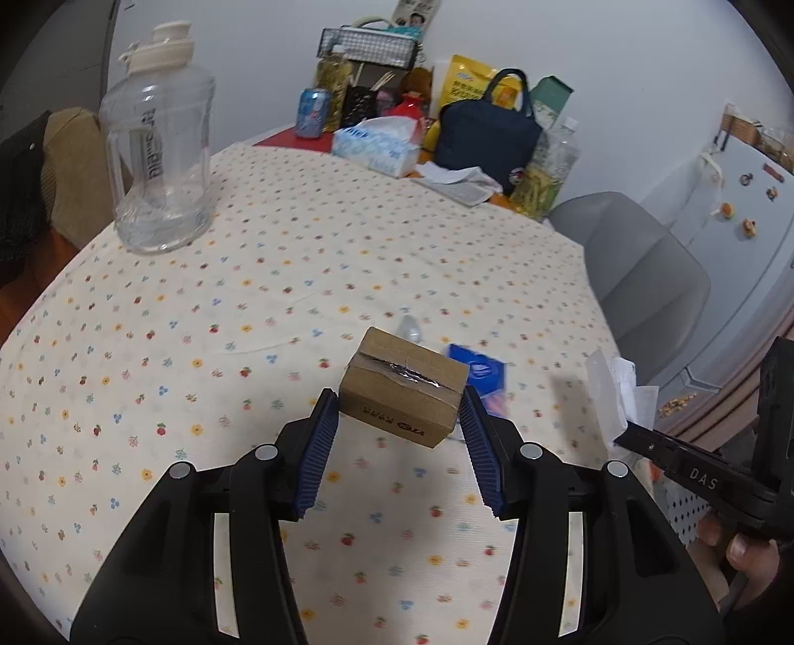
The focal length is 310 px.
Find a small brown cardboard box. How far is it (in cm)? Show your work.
Pixel: (405, 407)
Endpoints: (347, 366), (457, 411)
Size in pixels = √((457 - 347)² + (411 - 366)²) = 119 px
Real size ≈ 4.5 cm
Depth = focal length · real size / size in pixels = 310 · 4.5 / 119 = 11.7 cm
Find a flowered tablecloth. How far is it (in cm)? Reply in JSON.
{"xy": [248, 298], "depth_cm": 22.8}
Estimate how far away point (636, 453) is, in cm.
15.1
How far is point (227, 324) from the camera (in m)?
0.205
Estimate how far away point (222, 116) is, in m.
0.778
